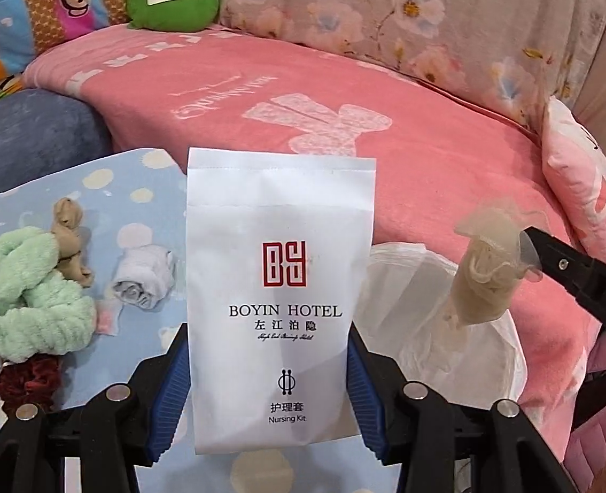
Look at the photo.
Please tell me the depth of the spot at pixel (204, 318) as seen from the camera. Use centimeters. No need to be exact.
10 cm
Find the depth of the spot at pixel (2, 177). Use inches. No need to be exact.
18 in
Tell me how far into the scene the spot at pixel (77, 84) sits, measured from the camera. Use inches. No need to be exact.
23 in
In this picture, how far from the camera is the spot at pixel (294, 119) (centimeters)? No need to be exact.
55 cm
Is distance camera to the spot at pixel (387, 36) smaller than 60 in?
yes
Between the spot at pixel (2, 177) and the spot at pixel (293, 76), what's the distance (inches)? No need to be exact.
27 in
